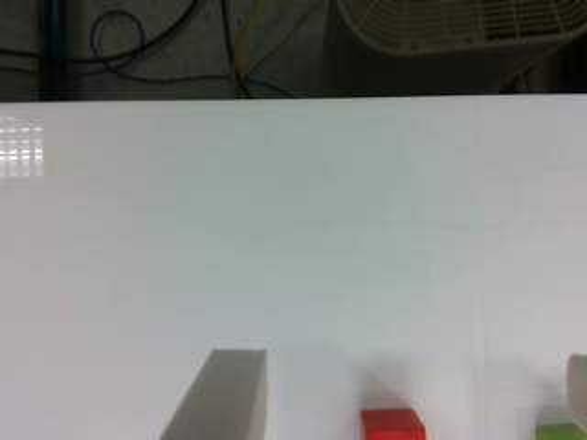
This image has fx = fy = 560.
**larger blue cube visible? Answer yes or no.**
No

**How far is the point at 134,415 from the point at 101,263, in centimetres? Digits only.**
8.1

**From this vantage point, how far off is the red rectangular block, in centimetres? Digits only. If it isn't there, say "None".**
27.1

